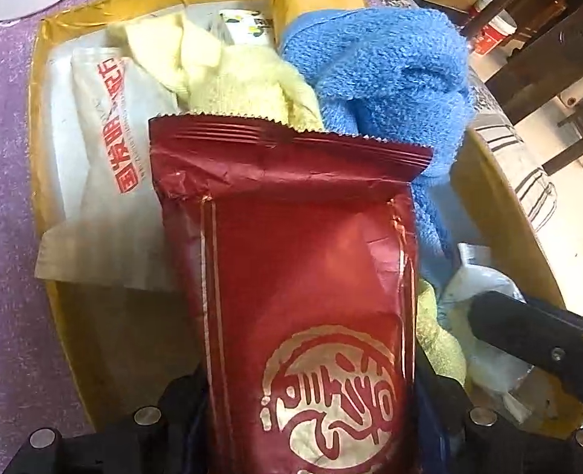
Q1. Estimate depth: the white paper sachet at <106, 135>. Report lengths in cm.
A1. 12 centimeters or so.

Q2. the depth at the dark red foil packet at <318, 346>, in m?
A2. Estimated at 0.08 meters.

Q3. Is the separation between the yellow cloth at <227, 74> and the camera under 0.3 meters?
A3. yes

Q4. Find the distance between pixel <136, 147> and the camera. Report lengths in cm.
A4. Looks like 12 centimeters.

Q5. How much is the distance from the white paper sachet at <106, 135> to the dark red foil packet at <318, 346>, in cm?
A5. 11 centimeters or so.

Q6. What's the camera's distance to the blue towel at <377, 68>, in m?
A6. 0.12 meters, roughly.

